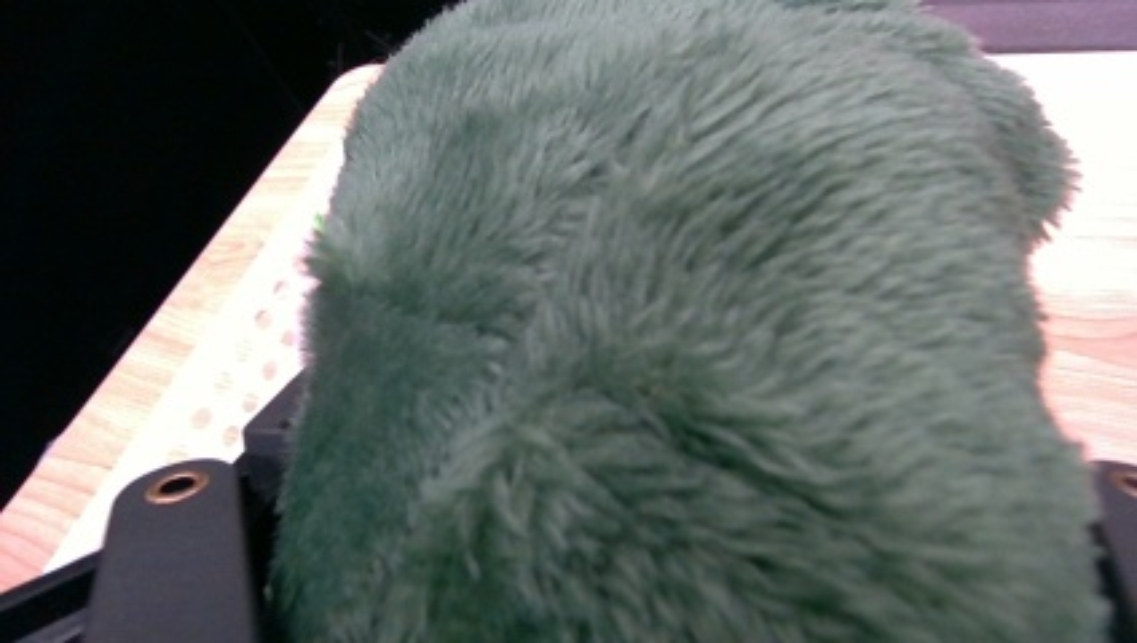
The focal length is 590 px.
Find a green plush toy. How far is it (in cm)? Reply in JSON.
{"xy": [698, 333], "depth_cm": 5.5}
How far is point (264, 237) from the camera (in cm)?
37.8
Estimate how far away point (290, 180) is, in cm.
40.5
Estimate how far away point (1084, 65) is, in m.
0.305
